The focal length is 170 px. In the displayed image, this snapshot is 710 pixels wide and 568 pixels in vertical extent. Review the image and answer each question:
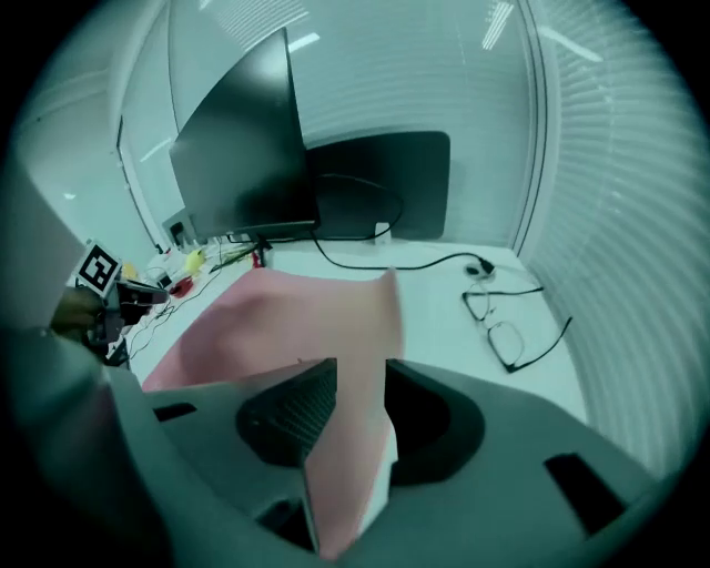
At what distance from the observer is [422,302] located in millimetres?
269

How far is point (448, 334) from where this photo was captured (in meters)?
0.217

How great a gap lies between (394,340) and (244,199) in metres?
0.409

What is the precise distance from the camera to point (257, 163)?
24.7cm

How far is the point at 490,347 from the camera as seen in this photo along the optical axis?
0.186 m

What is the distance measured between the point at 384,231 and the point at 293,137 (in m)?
0.283

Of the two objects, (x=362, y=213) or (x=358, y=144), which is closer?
(x=358, y=144)

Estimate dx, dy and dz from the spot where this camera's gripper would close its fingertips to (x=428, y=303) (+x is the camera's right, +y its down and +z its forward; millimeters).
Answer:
(123, -12, 158)

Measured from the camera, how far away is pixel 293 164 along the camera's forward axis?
0.759 feet

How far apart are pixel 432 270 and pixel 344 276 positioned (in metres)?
0.183

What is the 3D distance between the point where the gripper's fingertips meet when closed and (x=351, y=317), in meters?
0.159

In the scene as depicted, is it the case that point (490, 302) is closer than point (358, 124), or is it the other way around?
point (490, 302)

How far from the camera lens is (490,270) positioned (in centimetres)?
27.5

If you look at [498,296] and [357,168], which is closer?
[498,296]

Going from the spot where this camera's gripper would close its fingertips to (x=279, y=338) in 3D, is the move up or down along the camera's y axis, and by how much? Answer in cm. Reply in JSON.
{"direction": "down", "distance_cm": 4.3}

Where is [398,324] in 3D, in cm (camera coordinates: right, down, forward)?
(6.0, 6.9, 24.4)

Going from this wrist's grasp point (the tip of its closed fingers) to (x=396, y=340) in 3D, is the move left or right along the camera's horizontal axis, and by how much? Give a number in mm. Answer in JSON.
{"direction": "right", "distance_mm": 60}

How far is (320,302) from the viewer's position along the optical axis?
300mm

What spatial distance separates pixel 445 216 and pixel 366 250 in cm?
20.5

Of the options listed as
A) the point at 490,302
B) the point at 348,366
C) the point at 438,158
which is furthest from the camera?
the point at 438,158

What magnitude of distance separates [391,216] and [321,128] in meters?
0.291

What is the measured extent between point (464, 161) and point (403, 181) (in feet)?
0.490

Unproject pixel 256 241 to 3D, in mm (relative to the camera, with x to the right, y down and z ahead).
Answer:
(-371, -137, 549)

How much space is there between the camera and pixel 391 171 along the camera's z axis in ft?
1.045

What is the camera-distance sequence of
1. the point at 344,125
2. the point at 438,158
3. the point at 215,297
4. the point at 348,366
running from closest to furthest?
the point at 348,366, the point at 438,158, the point at 344,125, the point at 215,297

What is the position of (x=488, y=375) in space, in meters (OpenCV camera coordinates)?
(0.162, 0.121, 0.161)

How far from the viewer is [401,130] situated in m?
0.290
